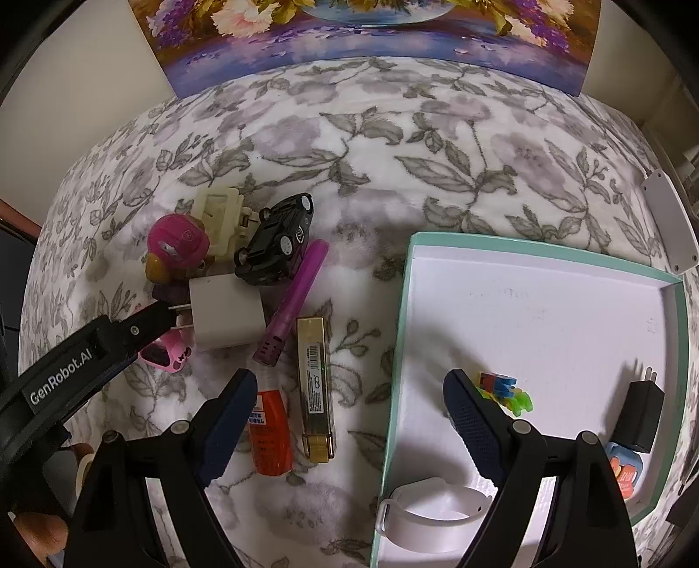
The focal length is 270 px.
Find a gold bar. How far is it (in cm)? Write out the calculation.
Location: (311, 330)
Edges: (299, 391), (330, 389)
Span in pixels = sqrt((330 - 299)^2 + (391 - 389)^2) = 31 px
Real span: about 1.6 cm
Distance from the camera = focal length * real span / span in pixels = 270 * 1.6 / 31 = 13.9 cm
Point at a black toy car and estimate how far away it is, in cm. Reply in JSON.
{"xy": [273, 255], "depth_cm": 13.3}
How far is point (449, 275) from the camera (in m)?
0.153
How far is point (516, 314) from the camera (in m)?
0.142
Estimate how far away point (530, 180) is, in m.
0.162
